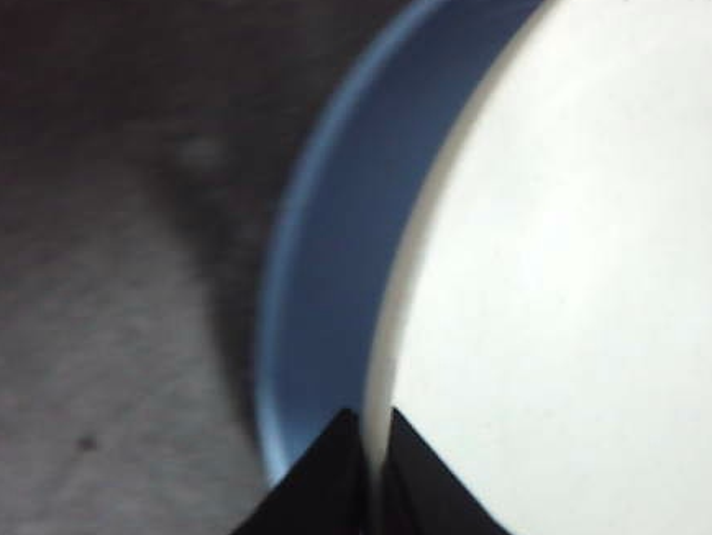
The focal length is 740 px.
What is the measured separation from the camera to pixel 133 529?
175 millimetres

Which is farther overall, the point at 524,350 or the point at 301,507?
the point at 524,350

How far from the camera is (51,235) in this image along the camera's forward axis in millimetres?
157

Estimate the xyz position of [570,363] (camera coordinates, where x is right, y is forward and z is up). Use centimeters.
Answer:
(4.0, 14.0, -1.8)

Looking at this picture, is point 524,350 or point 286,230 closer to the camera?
point 524,350

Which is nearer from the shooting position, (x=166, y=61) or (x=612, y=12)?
(x=612, y=12)

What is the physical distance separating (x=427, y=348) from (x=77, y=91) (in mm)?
91

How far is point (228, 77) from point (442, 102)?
0.050 metres

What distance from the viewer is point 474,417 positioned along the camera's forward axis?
0.128 metres

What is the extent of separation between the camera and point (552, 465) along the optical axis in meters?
0.142

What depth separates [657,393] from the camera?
0.517 ft

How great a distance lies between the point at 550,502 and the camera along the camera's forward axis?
143mm

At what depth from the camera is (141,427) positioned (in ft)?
0.563

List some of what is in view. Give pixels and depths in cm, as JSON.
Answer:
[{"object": "white plate", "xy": [655, 286], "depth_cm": 15.1}, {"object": "blue plate", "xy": [343, 251], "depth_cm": 17.7}]

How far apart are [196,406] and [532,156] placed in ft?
0.328

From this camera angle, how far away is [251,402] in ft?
0.599

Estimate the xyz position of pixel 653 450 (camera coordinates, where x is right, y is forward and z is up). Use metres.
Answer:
(0.064, 0.160, -0.039)

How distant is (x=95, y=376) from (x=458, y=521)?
0.105 m
